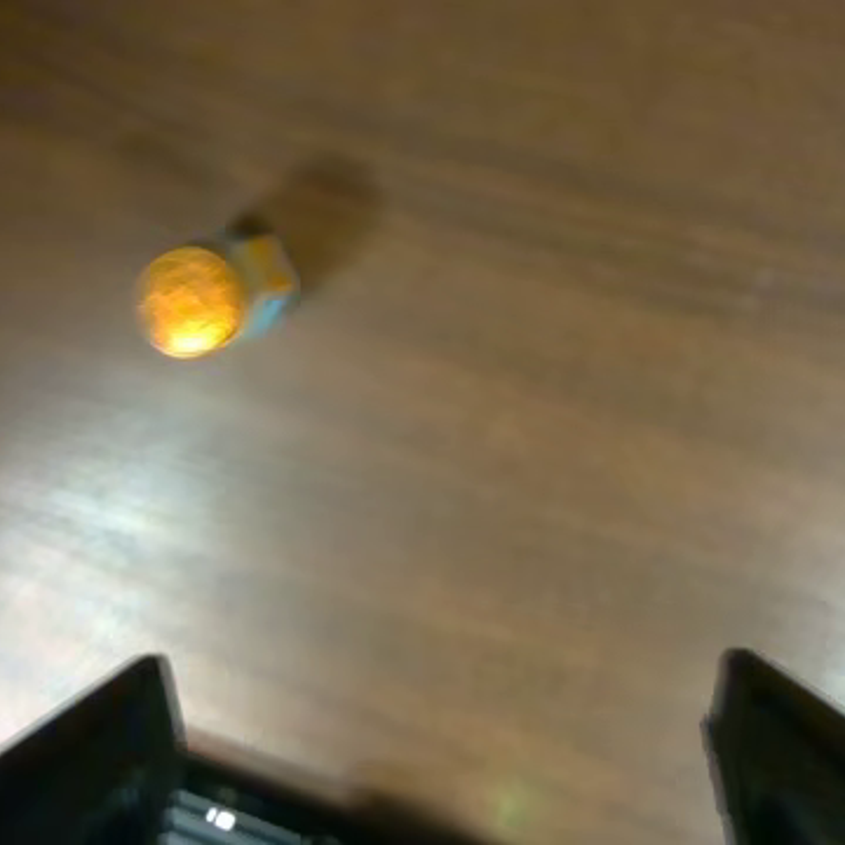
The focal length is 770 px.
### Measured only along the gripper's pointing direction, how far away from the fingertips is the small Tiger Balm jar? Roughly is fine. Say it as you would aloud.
twenty centimetres

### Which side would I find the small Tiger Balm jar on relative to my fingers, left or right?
left

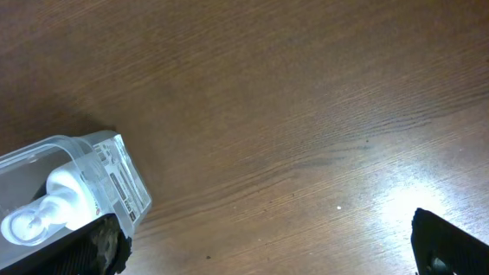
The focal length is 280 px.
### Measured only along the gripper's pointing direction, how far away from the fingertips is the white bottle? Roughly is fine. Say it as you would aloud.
twelve centimetres

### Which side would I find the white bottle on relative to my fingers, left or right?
left

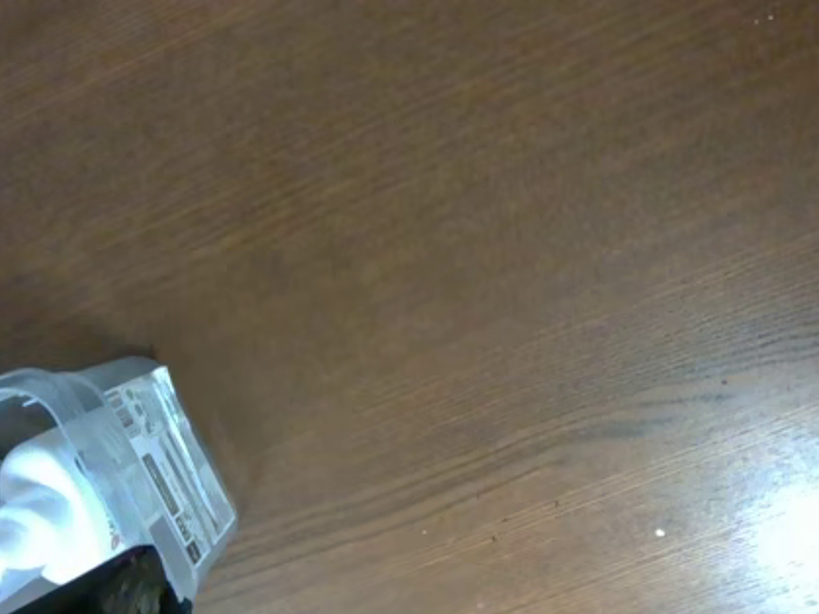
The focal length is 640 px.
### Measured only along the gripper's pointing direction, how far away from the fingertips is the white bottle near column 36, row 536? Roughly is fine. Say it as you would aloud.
twelve centimetres

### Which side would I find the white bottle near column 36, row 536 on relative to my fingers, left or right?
left

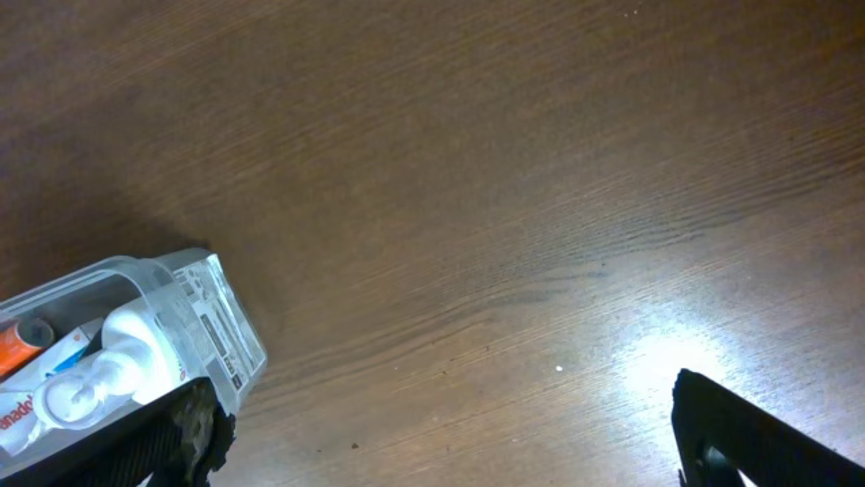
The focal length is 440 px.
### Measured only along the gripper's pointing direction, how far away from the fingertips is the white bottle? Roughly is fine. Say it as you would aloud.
twelve centimetres

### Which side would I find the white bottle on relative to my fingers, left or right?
left

